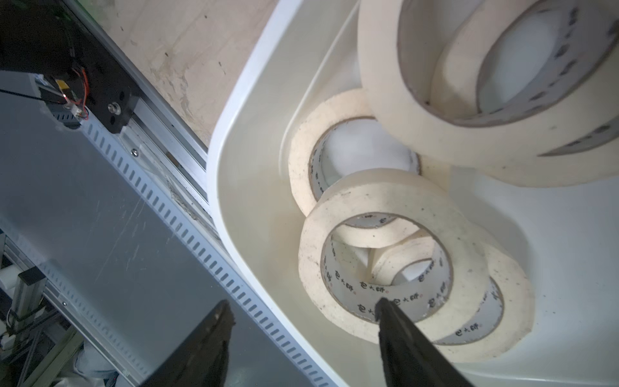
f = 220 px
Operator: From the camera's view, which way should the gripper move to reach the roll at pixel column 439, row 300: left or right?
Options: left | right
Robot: right
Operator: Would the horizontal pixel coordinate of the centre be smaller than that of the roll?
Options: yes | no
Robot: yes
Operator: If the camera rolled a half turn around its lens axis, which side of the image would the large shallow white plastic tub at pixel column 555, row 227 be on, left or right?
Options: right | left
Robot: left
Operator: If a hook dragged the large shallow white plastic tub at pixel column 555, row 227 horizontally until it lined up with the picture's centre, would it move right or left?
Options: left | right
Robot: left
